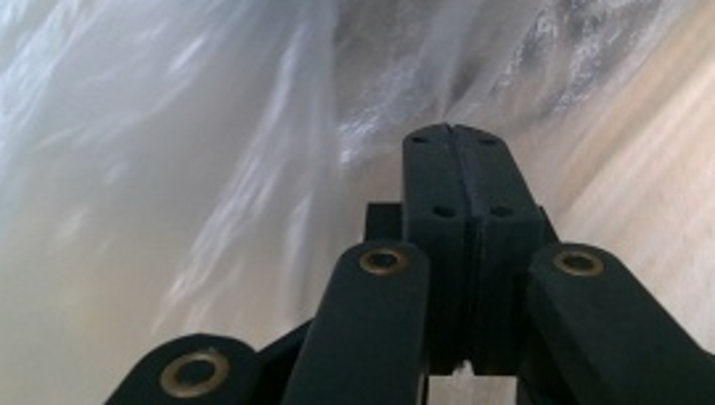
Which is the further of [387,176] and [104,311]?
[104,311]

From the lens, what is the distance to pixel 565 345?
0.206 feet

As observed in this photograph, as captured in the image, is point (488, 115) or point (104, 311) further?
point (104, 311)

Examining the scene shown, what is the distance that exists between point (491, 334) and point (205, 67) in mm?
103

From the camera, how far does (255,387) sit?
0.202 ft

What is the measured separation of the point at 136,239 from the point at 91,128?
32 mm

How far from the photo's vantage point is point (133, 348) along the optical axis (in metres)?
0.152

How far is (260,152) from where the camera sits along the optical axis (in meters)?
0.143

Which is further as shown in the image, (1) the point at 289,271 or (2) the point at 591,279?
(1) the point at 289,271

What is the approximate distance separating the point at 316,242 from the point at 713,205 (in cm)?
8.8

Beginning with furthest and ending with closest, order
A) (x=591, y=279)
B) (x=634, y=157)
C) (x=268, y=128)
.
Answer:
(x=268, y=128)
(x=634, y=157)
(x=591, y=279)

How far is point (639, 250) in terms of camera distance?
12.0 cm

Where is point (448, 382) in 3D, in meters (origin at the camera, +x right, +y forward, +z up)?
(0.021, 0.129, -0.040)

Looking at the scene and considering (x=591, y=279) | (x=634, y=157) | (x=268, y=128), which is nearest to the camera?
(x=591, y=279)

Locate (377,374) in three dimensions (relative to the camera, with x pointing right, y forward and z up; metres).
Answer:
(0.002, 0.057, -0.017)

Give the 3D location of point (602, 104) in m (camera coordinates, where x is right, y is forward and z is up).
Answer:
(0.053, 0.120, 0.021)

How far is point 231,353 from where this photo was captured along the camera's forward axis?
0.064 metres

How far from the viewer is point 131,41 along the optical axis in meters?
0.156

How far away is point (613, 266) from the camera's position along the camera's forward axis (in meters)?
0.072

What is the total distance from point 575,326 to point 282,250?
0.088 m

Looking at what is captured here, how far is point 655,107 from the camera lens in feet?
0.396

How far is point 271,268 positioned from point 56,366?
6.6cm
